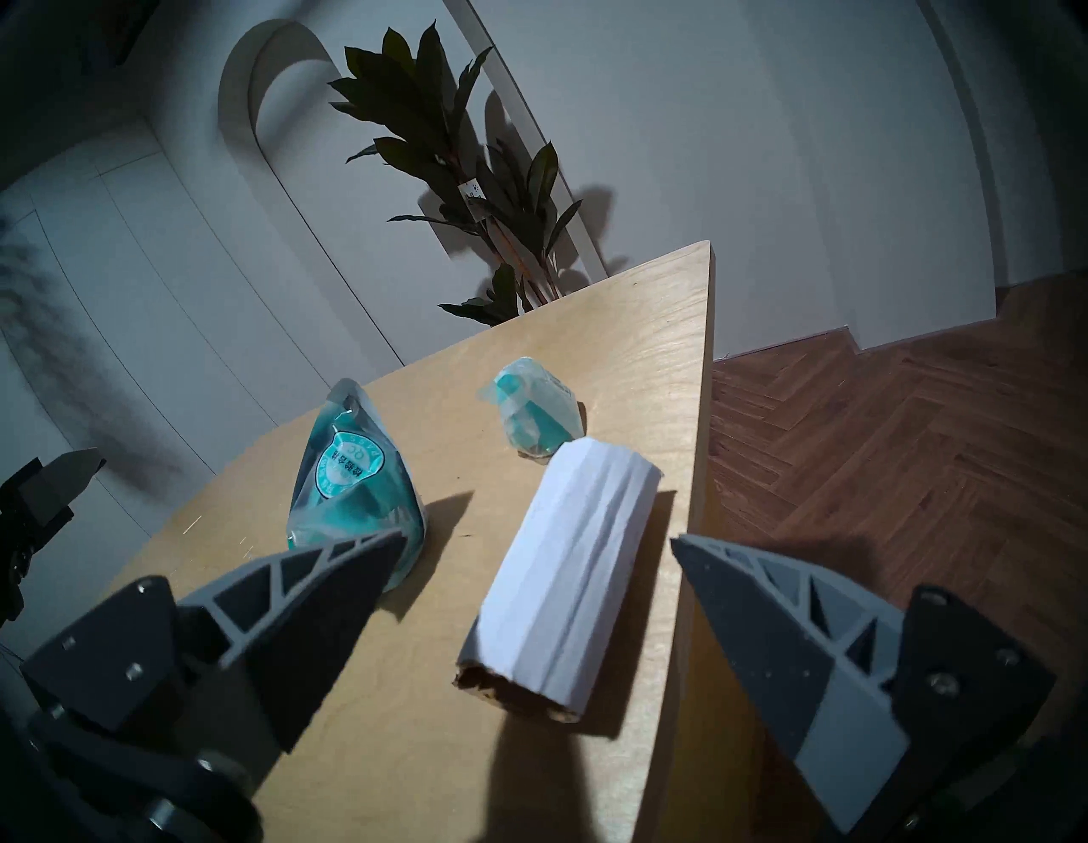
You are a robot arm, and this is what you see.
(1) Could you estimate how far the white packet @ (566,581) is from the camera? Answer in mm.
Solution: About 126 millimeters
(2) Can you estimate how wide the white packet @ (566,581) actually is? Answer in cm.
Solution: About 4.1 centimeters
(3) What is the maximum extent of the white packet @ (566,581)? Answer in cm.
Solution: About 8.8 centimeters
